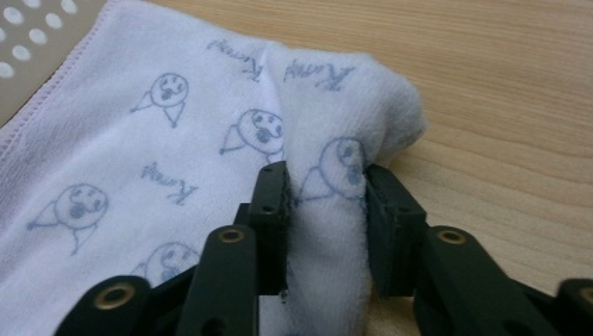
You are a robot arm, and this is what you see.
Give me the depth of the point at (526, 174). [m] Answer in JSON.
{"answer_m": 0.105}
How far does the point at (343, 67) lie from the point of view of this shot? [m] Answer in JSON.
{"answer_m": 0.083}
What distance is the point at (30, 238) from the camera at? [m] Answer in JSON.
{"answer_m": 0.115}
Range to the point at (480, 27)? [m] Answer in JSON.
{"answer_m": 0.138}
How far into the scene is the point at (77, 172), counting from the camera? [m] Answer in JSON.
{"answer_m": 0.124}
How far is the point at (87, 265) located from the point at (343, 67)? [m] Answer in JSON.
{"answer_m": 0.107}
Please tell me the depth of the point at (87, 265) as seen from the camera. [m] Answer in JSON.
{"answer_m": 0.104}
How much distance separates the camera from the point at (402, 161)? [m] Answer in JSON.
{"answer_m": 0.119}
